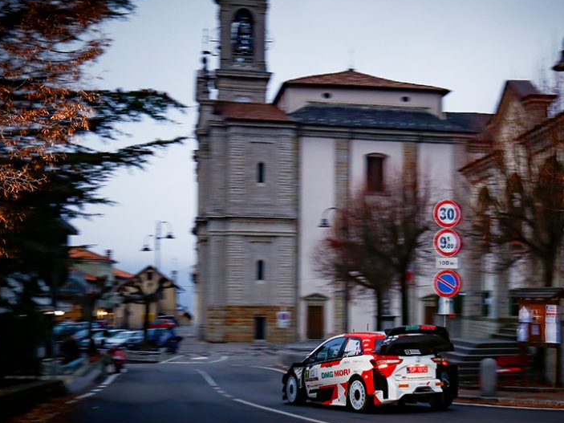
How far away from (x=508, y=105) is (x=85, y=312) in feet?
108

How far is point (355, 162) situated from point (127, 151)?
54.3 metres

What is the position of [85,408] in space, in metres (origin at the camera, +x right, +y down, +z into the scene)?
(-4.19, 4.21, 17.88)

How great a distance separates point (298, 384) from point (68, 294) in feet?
46.2

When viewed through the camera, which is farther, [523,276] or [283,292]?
[283,292]

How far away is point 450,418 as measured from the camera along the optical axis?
47.7ft

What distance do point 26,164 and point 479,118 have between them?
23299mm

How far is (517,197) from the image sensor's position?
83.4 ft

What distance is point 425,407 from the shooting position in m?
17.2

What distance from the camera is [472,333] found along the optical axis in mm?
33764

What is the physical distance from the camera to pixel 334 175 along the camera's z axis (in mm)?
69161

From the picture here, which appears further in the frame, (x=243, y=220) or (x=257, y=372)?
(x=243, y=220)

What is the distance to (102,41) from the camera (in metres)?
12.0

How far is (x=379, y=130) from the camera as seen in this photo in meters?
70.1

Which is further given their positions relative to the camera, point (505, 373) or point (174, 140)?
point (505, 373)

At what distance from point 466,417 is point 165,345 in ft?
142

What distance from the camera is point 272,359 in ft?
164

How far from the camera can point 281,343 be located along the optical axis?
64.0 meters

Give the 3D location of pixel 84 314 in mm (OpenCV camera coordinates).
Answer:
(-12824, 6681, 54544)

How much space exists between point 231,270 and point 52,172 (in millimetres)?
49920

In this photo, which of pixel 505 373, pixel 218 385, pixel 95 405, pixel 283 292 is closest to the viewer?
pixel 95 405

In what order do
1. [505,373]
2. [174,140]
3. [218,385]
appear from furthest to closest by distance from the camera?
[218,385], [505,373], [174,140]

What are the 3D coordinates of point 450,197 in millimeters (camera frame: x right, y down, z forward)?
(8792, -755, 43123)
